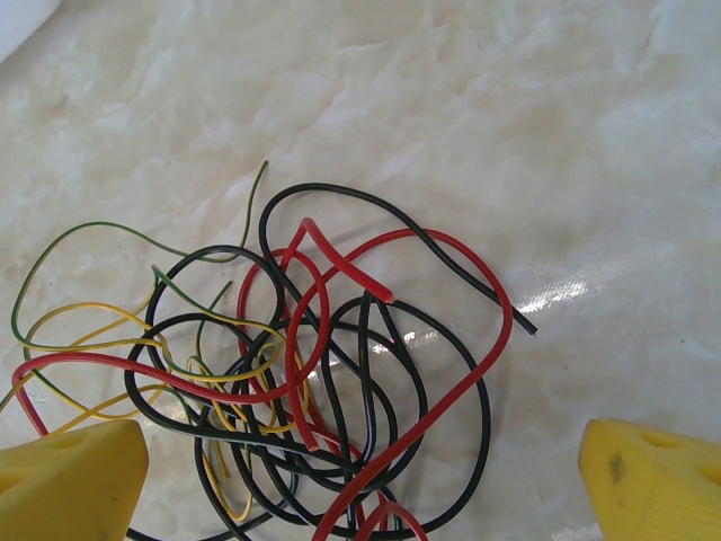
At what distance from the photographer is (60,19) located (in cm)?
23.8

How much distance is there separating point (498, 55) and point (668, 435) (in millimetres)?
162

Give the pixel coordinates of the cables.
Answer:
(328,361)

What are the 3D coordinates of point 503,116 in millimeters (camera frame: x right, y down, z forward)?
(60, -66, 185)

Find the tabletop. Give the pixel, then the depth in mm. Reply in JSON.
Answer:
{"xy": [507, 125], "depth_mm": 184}

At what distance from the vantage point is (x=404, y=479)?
18.1 cm

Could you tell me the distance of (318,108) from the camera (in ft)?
0.663

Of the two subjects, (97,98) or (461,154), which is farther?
(97,98)

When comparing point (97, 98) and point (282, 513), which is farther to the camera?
point (97, 98)

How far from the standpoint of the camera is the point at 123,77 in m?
0.226

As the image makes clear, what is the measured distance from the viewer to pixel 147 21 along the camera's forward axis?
8.89 inches

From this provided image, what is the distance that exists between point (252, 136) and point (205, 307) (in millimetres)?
83

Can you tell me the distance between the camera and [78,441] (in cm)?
7.9

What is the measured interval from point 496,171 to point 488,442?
0.357 feet

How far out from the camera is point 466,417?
178 mm

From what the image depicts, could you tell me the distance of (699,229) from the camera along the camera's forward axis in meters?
0.166

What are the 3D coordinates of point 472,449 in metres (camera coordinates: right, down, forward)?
(0.045, 0.069, 0.176)

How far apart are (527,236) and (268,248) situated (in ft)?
0.356

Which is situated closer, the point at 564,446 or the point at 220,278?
the point at 564,446
